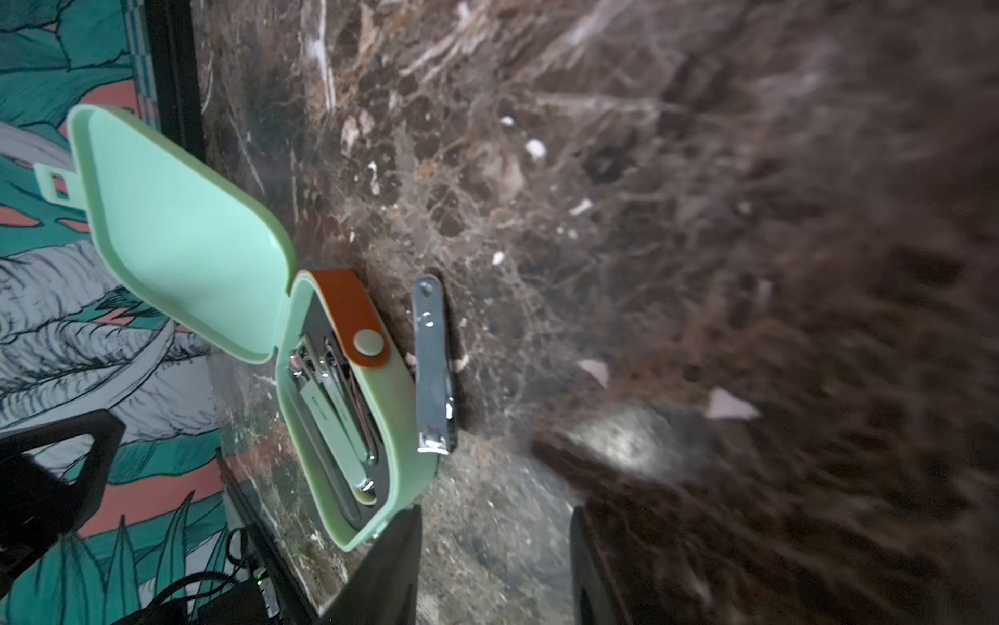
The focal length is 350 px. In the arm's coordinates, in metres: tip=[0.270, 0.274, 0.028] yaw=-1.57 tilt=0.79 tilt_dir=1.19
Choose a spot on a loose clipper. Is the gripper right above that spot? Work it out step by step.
Loose clipper: at (431, 367)
Spot straight below the gripper: (536, 488)
Gap right in the image ≈ -0.041 m
Gap up in the image ≈ 0.029 m
Image right, in the arm's axes = (cos(yaw), sin(yaw)) = (cos(-1.57), sin(-1.57)) = (0.001, -1.000)
Image up, in the arm's axes = (-sin(yaw), cos(yaw)) = (1.000, 0.001)
Move = gap right × image right + gap up × image up = -0.041 × (0.001, -1.000) + 0.029 × (1.000, 0.001) = (0.029, 0.041) m
Target = tip + move = (0.270, 0.274) + (0.029, 0.041) = (0.299, 0.315) m
Length of the move = √(0.029² + 0.041²) = 0.050 m
Lined up (within 0.02 m)? 0.050 ≥ 0.02, so no
